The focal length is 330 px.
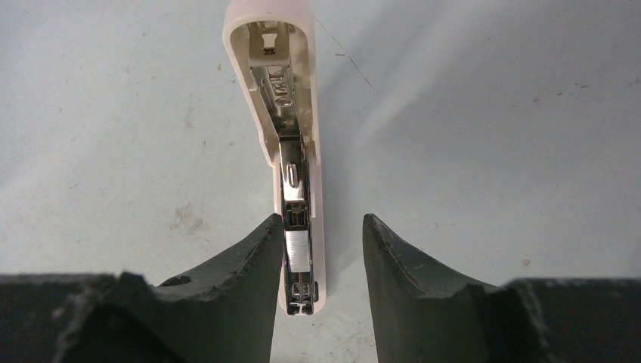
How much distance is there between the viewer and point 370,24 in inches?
8.04

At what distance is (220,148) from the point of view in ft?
0.676

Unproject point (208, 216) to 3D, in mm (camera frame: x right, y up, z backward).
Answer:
(-73, -22, -207)

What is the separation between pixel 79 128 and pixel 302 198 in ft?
0.506

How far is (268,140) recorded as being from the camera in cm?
15.7

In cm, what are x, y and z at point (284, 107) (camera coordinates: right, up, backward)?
(-1.6, 3.1, -13.8)

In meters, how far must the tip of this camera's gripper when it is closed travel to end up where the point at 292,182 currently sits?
0.031

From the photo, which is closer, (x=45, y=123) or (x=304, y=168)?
(x=304, y=168)

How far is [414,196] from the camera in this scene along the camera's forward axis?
207mm

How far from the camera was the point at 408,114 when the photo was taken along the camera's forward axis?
206 millimetres

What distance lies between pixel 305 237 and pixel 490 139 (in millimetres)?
133

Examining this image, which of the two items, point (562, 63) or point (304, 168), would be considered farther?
point (562, 63)

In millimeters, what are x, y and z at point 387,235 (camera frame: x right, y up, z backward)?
(22, -18, -113)

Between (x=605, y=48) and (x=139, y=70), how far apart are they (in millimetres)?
296

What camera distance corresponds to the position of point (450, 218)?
0.207 m

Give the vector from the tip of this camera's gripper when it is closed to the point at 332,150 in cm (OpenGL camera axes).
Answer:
(0.6, 3.8, -5.7)

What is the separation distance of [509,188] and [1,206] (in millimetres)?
326

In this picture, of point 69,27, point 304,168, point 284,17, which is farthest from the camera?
point 69,27

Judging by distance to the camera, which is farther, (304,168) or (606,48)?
(606,48)

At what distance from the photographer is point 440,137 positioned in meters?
0.206

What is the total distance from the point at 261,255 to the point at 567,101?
218 mm

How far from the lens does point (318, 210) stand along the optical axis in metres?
0.200

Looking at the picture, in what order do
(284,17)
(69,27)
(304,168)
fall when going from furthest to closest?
(69,27), (304,168), (284,17)

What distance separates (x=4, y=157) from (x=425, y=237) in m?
0.273

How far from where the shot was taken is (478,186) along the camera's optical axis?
20.7cm

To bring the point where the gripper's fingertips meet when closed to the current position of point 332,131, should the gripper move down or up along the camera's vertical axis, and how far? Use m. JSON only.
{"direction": "up", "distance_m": 0.049}

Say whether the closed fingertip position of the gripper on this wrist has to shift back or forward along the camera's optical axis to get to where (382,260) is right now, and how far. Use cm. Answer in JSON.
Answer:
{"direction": "back", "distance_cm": 5.5}
